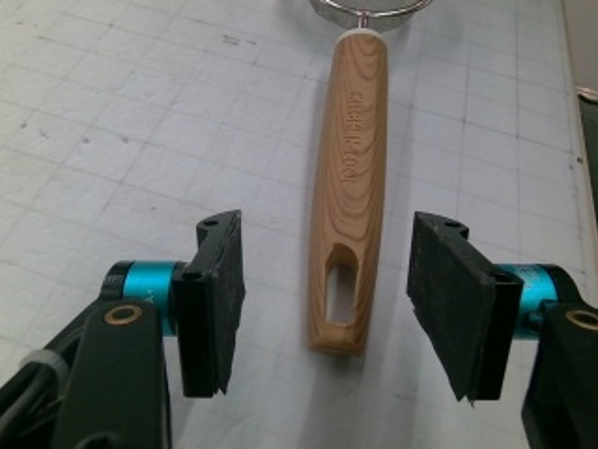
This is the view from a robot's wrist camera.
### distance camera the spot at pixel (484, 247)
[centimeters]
14.6

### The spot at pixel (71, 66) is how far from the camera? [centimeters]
16.9

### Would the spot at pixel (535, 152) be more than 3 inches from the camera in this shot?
yes

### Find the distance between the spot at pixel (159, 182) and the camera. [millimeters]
144

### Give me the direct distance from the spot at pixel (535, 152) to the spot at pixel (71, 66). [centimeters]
20.1

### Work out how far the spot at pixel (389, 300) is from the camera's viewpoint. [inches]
5.2

